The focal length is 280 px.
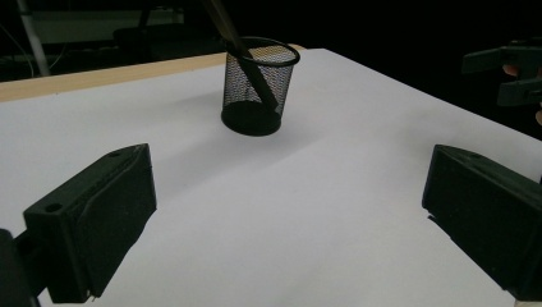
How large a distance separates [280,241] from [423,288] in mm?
126

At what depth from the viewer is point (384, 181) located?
0.333 metres

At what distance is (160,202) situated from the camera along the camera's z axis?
0.251 metres

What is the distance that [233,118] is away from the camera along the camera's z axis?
1.148ft

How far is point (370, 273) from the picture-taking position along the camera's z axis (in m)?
0.233

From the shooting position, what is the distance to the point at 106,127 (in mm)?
320

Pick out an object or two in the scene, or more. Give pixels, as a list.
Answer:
- mesh cup [260,86]

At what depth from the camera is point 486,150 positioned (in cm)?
44.0

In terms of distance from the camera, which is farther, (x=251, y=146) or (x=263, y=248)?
(x=251, y=146)

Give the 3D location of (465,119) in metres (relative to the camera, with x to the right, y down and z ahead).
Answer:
(0.370, -0.064, 0.522)

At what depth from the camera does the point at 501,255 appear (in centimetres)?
6.9

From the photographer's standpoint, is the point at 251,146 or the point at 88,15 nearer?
the point at 251,146

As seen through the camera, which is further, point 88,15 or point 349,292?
point 88,15

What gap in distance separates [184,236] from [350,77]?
0.495 m

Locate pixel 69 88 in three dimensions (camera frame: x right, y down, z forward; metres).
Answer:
(-0.293, -0.094, 0.401)

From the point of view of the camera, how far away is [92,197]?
0.208 feet

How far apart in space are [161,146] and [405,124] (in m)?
0.381

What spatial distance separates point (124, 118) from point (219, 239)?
0.208 meters
